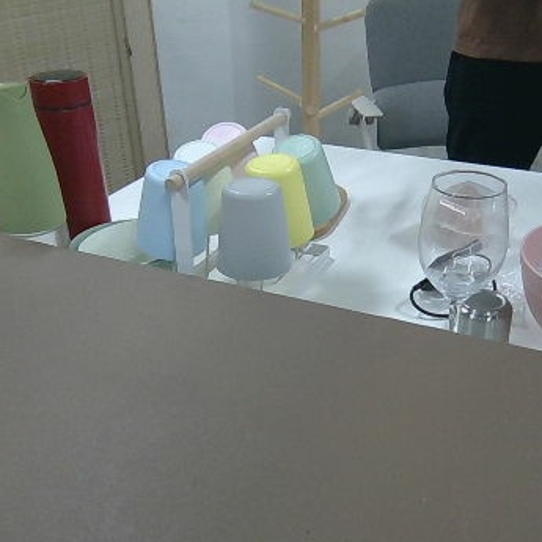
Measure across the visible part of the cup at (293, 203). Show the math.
Physical size ≈ 9.8 cm
Opposite edges: (263, 154), (312, 233)
Size in pixels = √((312 − 263)² + (233 − 154)²) = 93 px
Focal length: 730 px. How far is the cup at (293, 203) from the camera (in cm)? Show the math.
Distance = focal length × physical size / size in pixels = 730 × 9.8 / 93 = 76.9 cm
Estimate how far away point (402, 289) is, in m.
0.859
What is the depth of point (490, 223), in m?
0.594
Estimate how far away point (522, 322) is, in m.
0.763
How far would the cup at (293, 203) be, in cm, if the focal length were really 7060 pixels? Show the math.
Distance = focal length × physical size / size in pixels = 7060 × 9.8 / 93 = 744.0 cm
